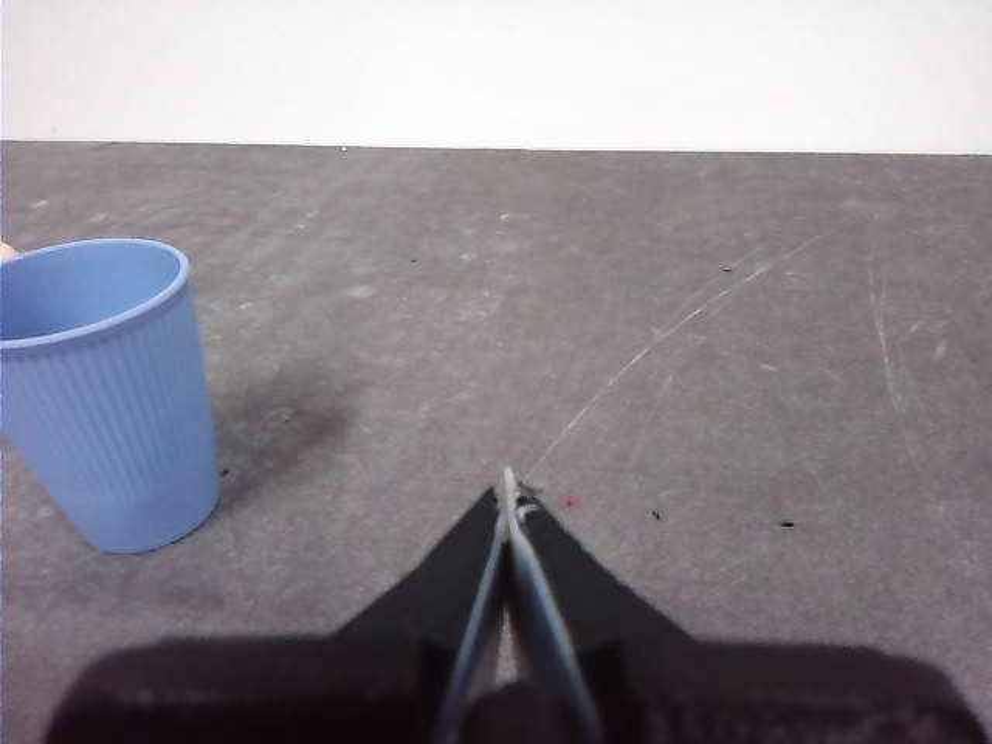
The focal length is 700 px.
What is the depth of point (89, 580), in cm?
26.8
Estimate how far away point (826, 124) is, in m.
0.67
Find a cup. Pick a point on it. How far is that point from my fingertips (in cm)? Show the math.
Where the fingertips would meet: at (507, 504), depth ≈ 13.4 cm
Cup: at (104, 399), depth ≈ 23.2 cm
Ahead = object depth - fingertip depth = 23.2 - 13.4 = 9.8 cm
Right of the fingertips ≈ -13.3 cm
Down from the fingertips ≈ -1.6 cm
Total distance = √(ahead² + right² + down²) = √(9.8² + (-13.3)² + (-1.6)²) = 16.6 cm
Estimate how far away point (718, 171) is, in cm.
65.3
